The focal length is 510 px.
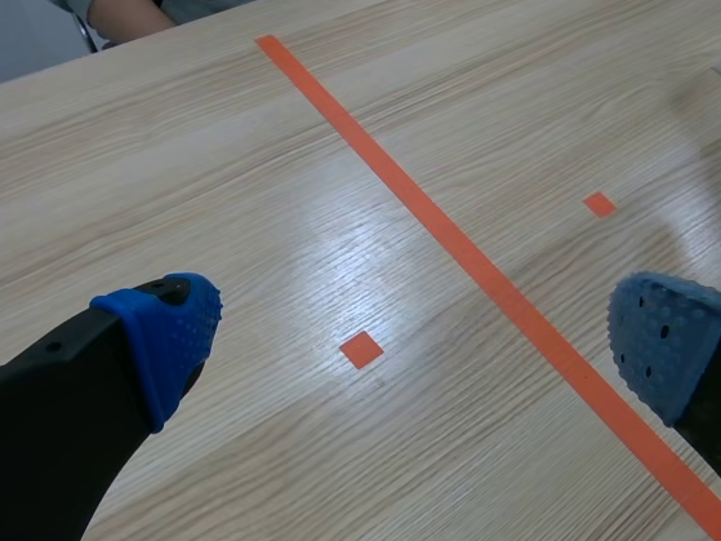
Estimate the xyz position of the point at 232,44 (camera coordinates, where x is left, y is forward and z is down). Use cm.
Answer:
(12.1, 48.5, -21.5)

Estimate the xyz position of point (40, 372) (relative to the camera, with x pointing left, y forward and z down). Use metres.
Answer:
(0.043, 0.069, 0.014)

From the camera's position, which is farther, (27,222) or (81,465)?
(27,222)

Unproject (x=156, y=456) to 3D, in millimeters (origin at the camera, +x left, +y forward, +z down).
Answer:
(112, 279, 102)

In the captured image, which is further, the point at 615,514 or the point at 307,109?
the point at 307,109

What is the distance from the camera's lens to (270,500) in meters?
0.267

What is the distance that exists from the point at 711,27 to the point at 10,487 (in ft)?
2.182

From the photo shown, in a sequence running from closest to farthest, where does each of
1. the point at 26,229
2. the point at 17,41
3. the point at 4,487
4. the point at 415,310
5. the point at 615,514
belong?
the point at 4,487 → the point at 615,514 → the point at 415,310 → the point at 26,229 → the point at 17,41

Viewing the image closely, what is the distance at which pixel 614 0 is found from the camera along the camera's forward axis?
0.534m

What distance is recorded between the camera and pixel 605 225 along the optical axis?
0.368 metres

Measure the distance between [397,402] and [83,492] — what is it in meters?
0.231

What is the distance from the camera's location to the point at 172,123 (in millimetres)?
426

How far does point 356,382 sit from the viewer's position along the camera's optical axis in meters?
0.302

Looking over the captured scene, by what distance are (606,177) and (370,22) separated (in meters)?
0.277

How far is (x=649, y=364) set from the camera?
0.312 feet

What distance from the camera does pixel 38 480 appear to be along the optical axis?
6.9 cm

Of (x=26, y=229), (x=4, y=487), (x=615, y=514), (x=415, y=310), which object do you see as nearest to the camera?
(x=4, y=487)

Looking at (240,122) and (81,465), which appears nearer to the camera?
(81,465)

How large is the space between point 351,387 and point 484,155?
220 millimetres

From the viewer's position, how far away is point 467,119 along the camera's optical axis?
1.408ft

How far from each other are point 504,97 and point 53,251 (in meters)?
0.380

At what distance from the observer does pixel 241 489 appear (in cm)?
27.0

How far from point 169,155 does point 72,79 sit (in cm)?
14.5
